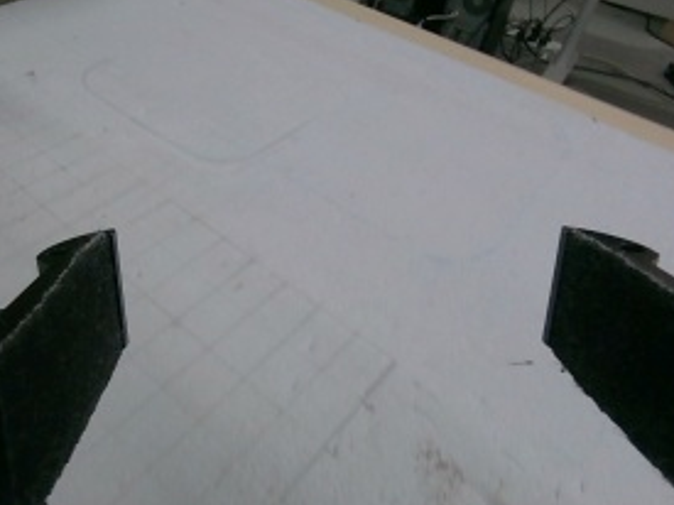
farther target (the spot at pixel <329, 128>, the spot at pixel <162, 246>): The spot at pixel <329, 128>.
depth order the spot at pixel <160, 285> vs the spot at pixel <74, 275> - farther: The spot at pixel <160, 285>.
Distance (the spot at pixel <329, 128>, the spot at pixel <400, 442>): 19.7cm.
